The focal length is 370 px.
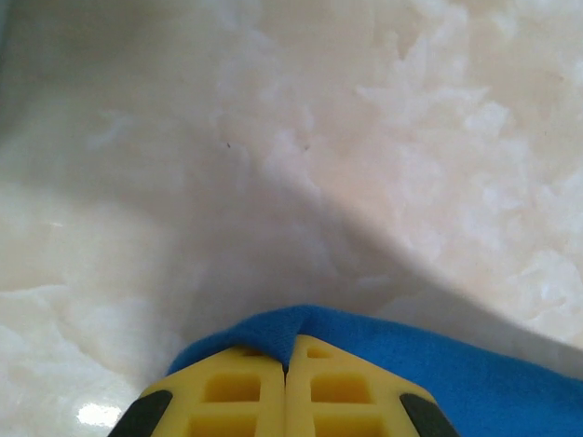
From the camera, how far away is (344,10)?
142 mm

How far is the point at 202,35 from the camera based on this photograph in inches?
5.21

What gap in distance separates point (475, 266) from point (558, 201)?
0.167ft

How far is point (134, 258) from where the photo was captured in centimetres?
13.5

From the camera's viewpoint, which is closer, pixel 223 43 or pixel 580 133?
pixel 223 43

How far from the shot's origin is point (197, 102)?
13.4 cm

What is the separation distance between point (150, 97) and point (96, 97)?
0.060 ft

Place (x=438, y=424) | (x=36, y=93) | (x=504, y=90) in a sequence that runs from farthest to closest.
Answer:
(x=504, y=90), (x=36, y=93), (x=438, y=424)

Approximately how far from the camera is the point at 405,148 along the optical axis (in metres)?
0.153

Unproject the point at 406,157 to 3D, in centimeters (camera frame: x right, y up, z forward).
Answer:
(4.8, 2.6, 15.3)

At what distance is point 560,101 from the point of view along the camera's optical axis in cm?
16.6

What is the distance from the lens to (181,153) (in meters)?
0.135

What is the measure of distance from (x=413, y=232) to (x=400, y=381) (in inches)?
3.82

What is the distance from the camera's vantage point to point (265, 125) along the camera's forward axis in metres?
0.140

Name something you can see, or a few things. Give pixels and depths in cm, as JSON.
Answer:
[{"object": "blue shirt", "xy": [476, 385], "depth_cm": 16.0}]

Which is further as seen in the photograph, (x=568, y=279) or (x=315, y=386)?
(x=568, y=279)

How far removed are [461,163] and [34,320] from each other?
17.9 cm

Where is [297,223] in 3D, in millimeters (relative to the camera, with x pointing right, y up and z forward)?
(2, -2, 146)
